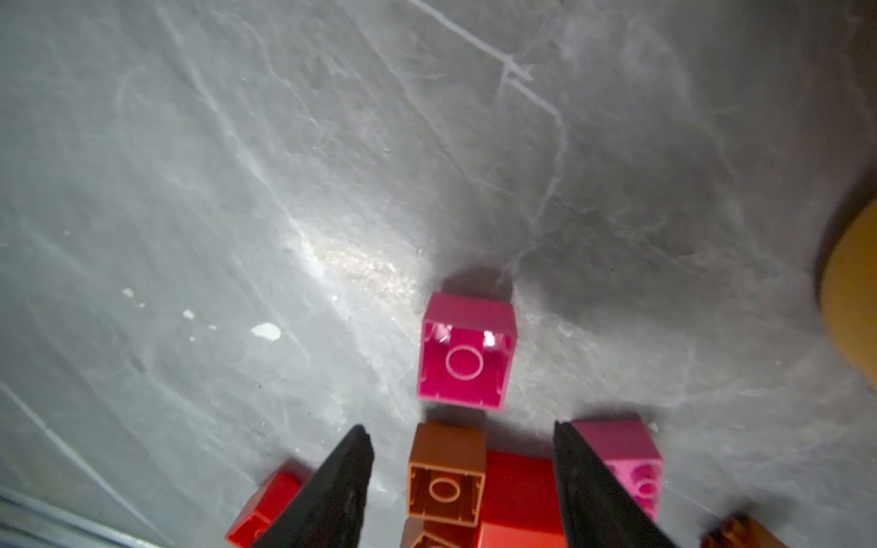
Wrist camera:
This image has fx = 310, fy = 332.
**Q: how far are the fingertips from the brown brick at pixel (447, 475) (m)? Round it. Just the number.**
0.05

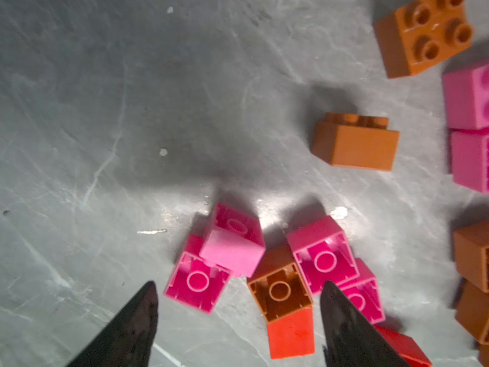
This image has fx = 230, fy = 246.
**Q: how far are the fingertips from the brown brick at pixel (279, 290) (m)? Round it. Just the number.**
0.06

